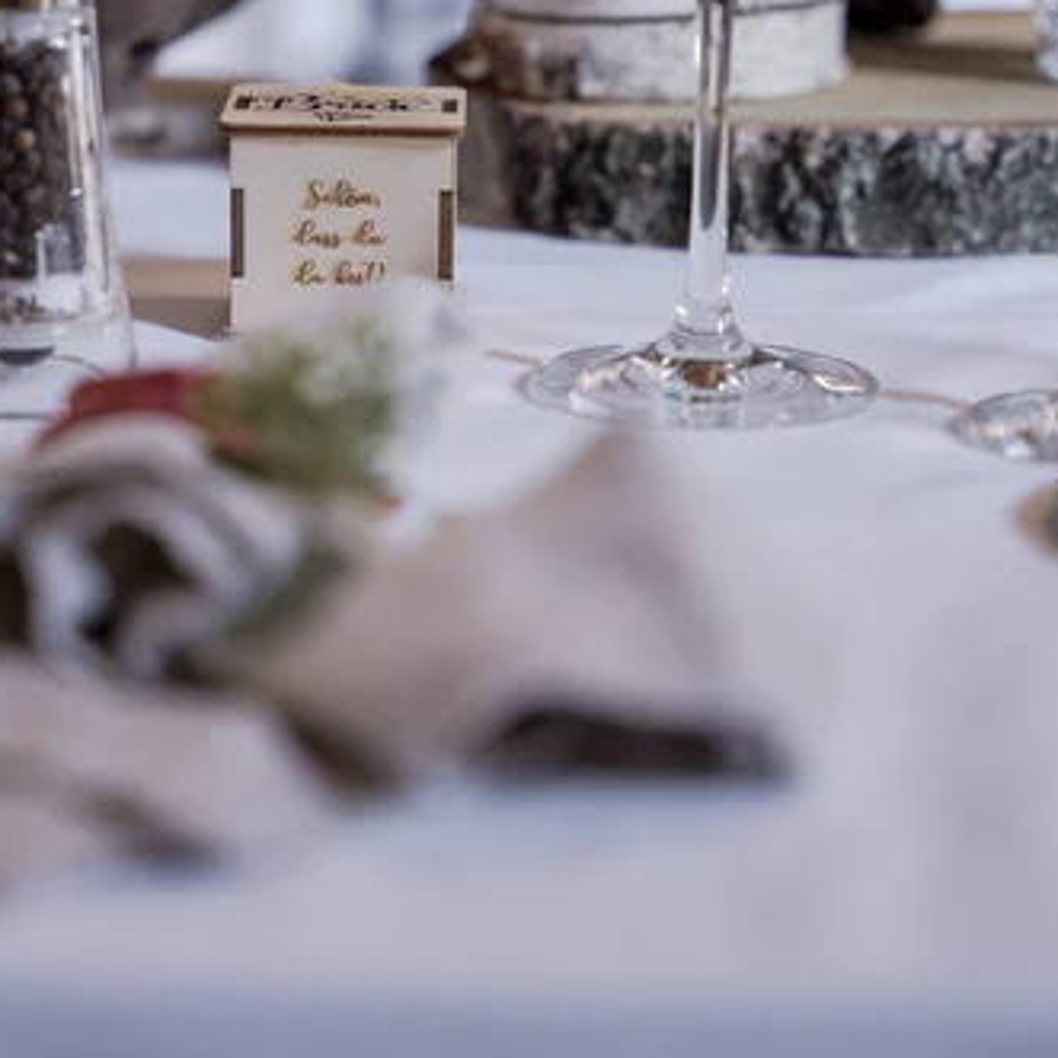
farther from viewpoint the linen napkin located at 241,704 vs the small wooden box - the small wooden box
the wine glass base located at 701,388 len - 77 mm
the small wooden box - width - 52 mm
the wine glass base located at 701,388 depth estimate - 797 mm
